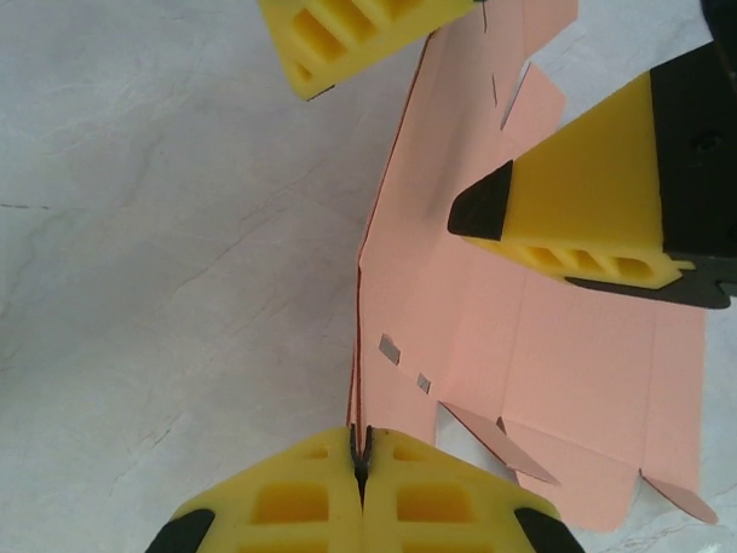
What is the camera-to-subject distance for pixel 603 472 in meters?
0.25

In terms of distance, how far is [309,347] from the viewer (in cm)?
22.0

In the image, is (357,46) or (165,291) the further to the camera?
(165,291)

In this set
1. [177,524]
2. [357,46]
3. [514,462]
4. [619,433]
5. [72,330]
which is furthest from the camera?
[619,433]

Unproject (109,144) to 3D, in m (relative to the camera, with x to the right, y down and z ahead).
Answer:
(-0.119, -0.061, 0.215)

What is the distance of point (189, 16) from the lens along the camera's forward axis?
244mm

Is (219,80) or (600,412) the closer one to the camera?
(219,80)

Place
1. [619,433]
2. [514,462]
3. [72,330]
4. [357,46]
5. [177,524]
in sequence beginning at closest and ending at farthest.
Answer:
[177,524] → [357,46] → [72,330] → [514,462] → [619,433]

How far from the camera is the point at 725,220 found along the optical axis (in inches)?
3.50

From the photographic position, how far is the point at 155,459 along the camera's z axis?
0.621ft

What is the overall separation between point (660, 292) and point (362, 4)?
0.09m

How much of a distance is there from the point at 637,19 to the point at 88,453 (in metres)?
0.45

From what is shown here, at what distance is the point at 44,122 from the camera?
208 millimetres

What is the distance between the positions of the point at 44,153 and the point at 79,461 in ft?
0.43

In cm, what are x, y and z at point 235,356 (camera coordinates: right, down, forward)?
(-5.9, 3.5, 20.9)

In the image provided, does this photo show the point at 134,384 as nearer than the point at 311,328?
Yes

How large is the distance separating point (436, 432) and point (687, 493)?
0.16 m

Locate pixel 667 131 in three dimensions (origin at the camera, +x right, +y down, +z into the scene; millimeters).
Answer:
(67, -32, 106)

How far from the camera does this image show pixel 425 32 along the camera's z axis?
75mm

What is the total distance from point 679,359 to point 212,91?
1.008 ft

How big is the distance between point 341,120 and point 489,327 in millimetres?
136

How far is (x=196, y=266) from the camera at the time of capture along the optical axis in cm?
21.4

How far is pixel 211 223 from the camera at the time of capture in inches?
8.69
